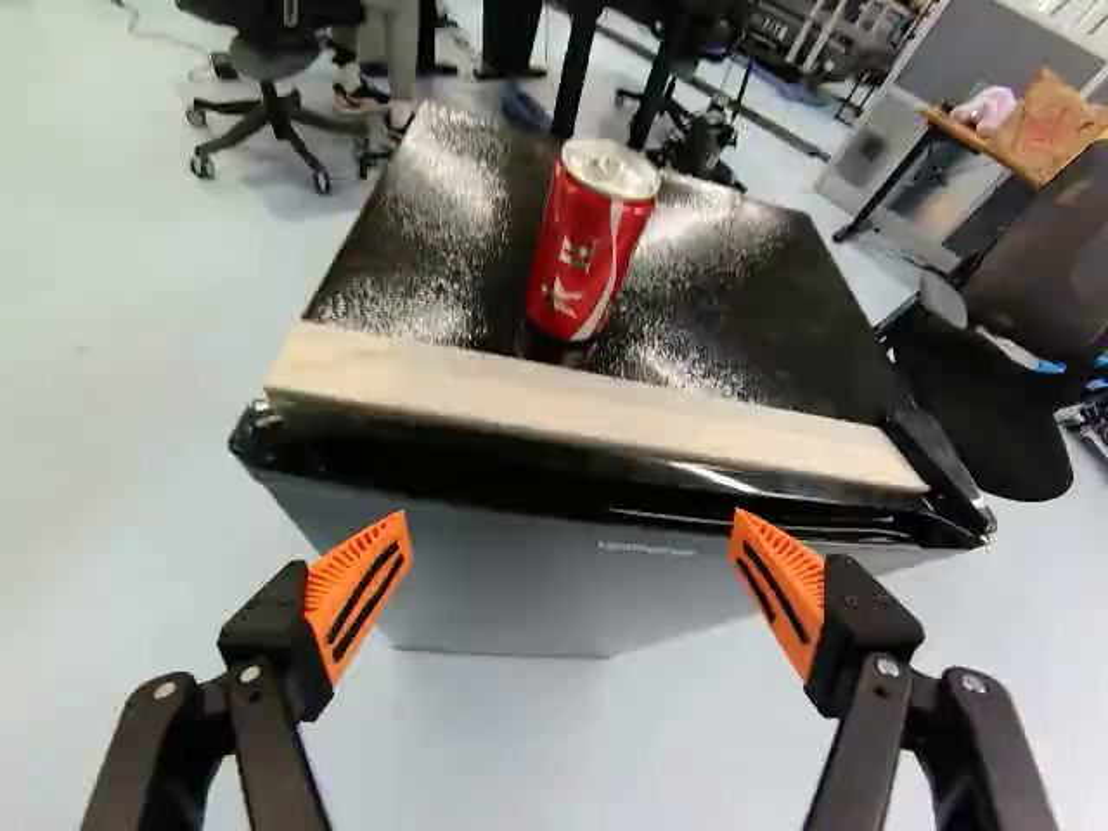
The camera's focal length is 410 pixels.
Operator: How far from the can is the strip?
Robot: The direct distance between the strip and the can works out to 3.4 inches.
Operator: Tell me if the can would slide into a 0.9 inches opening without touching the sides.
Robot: no
